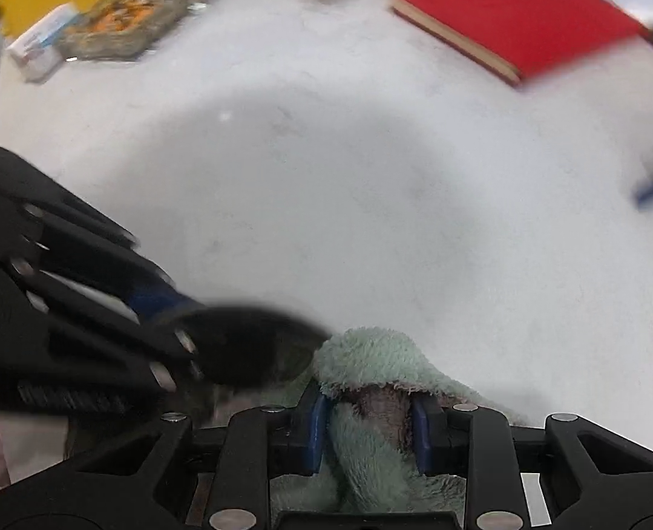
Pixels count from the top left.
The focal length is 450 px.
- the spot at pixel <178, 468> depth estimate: 7.1 cm.
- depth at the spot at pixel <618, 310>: 22.2 cm.
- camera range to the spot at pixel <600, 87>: 33.3 cm.
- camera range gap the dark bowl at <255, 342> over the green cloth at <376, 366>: 4.6 cm.
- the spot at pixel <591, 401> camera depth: 19.7 cm.
